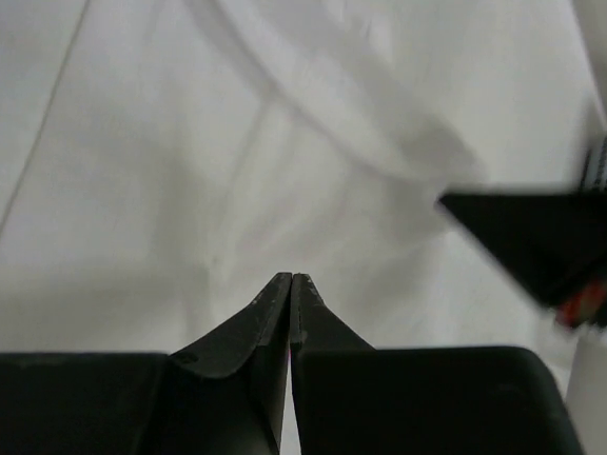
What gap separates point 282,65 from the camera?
198mm

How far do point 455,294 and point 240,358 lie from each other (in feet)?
1.010

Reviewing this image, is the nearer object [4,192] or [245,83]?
[4,192]

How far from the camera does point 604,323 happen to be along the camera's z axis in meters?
0.175

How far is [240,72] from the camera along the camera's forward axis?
183 millimetres

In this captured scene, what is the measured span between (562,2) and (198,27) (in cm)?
46.3

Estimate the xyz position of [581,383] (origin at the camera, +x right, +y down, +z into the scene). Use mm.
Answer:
(462, 260, 670)

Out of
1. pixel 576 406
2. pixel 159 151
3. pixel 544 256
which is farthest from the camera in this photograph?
pixel 576 406

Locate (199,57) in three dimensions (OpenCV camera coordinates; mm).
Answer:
(-43, -70, 169)

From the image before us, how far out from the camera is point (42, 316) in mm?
138

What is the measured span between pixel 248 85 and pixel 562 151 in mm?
468

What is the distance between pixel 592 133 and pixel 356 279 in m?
0.538

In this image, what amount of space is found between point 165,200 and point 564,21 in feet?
1.671

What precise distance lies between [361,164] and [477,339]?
9.49 inches

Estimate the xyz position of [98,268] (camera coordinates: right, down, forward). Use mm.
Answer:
(-75, 15, 149)

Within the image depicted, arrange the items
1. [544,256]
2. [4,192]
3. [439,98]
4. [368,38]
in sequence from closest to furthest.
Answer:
1. [4,192]
2. [544,256]
3. [368,38]
4. [439,98]

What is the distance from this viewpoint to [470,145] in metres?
0.337

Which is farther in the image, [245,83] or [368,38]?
[368,38]

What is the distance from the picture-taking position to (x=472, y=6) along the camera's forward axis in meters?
0.318

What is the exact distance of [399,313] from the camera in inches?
11.34

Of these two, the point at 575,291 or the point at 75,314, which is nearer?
the point at 75,314

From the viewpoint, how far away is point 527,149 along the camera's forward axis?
42.3 cm

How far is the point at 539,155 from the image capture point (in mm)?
449
